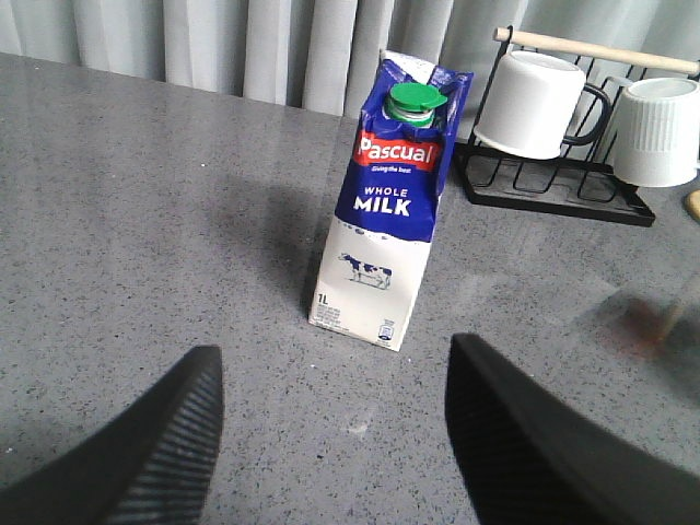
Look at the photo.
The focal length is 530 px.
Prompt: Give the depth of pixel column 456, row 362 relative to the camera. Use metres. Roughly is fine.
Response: 0.11 m.

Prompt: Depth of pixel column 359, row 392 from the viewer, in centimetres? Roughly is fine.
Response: 38 cm.

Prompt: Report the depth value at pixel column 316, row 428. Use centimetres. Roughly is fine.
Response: 35 cm.

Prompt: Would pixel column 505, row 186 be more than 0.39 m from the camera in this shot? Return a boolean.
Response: True

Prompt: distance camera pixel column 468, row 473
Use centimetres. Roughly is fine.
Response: 10 cm.

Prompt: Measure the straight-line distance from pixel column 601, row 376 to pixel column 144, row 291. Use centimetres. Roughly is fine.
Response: 37 cm.

